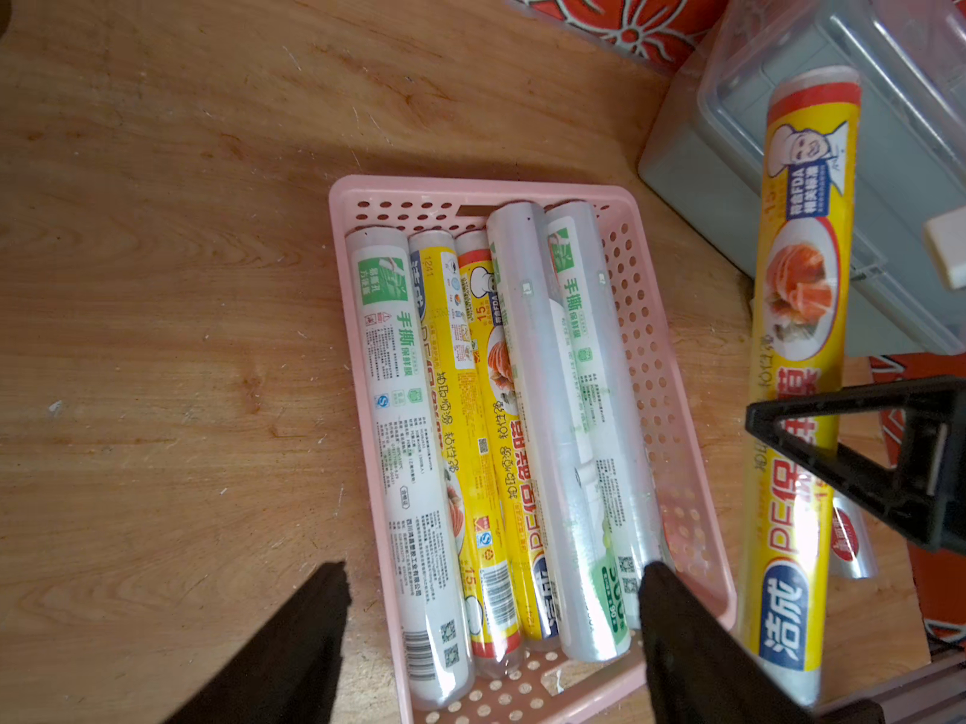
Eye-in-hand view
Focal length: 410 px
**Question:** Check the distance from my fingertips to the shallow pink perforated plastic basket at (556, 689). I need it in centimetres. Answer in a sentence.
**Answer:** The distance from the fingertips to the shallow pink perforated plastic basket at (556, 689) is 23.5 centimeters.

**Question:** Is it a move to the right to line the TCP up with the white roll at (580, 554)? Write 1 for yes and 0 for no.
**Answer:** 1

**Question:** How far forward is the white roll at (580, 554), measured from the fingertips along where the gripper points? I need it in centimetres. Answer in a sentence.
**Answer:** The axial distance from the jaws to the white roll at (580, 554) is 12.5 centimeters.

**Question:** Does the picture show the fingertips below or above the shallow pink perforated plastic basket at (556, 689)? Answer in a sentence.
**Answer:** In the picture, the fingertips are above the shallow pink perforated plastic basket at (556, 689).

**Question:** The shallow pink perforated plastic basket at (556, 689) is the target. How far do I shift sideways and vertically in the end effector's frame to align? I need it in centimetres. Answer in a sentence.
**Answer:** The in-plane displacement from the gripper axis to the shallow pink perforated plastic basket at (556, 689) amounts to 4.5 centimeters right and 21.6 centimeters down.

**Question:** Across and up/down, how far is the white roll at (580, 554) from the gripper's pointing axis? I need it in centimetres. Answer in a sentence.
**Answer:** The in-plane displacement from the gripper axis to the white roll at (580, 554) amounts to 6.4 centimeters right and 15.1 centimeters down.

